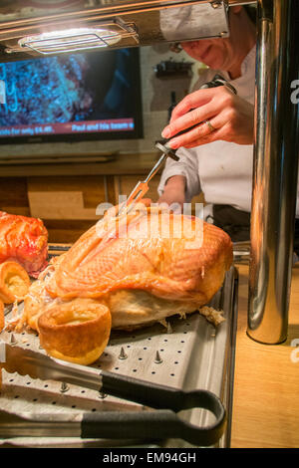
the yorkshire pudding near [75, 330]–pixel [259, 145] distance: 355 mm
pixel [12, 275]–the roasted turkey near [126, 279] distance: 216 mm
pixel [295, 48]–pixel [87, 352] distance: 488 mm
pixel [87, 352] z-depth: 718 mm
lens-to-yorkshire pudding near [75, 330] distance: 699 mm
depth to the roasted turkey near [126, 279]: 811 mm
